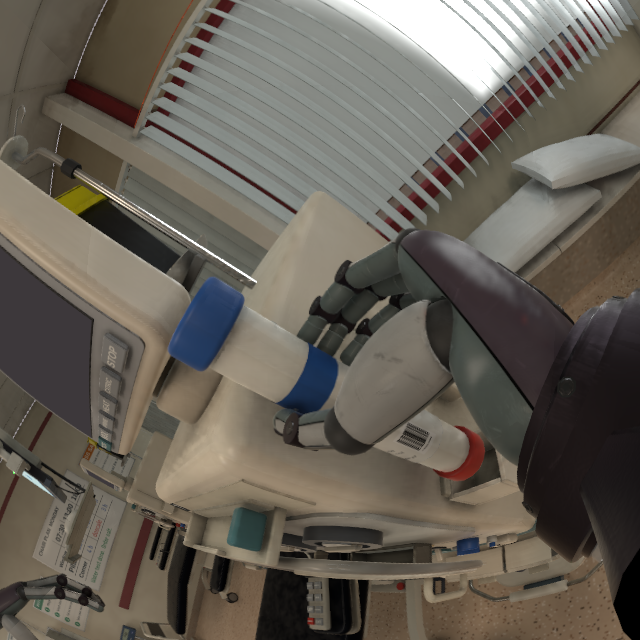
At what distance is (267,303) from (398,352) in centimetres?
22.7

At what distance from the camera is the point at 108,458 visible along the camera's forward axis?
2.67m

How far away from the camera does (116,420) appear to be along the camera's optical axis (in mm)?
270

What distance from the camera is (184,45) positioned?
2.780 feet

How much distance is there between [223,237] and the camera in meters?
1.40

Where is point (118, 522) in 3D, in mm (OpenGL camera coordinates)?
(-2279, -2290, -2284)

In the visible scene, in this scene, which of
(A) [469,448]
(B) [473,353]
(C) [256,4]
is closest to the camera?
(B) [473,353]

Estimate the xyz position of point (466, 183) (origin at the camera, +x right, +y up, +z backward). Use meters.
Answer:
(0.685, 0.639, -1.183)

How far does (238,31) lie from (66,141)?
1.24 m

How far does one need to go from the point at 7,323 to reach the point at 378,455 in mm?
405

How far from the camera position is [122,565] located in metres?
1.98

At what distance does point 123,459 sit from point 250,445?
2.28 m

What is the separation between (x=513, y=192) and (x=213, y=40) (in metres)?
1.58

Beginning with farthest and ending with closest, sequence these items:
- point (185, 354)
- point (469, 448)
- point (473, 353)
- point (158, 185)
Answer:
point (158, 185) → point (469, 448) → point (185, 354) → point (473, 353)

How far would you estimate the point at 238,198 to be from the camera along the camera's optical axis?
125.5 cm

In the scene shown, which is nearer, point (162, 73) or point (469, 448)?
point (469, 448)

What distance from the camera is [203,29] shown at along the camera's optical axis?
30.71 inches

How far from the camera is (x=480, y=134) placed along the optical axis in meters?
0.98

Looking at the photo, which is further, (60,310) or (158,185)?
(158,185)

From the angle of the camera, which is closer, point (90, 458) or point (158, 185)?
point (158, 185)

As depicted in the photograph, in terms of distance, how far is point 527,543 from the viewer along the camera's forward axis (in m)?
0.40

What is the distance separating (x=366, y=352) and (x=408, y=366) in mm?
16

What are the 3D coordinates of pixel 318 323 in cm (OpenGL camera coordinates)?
(-0.1, -0.2, -19.2)
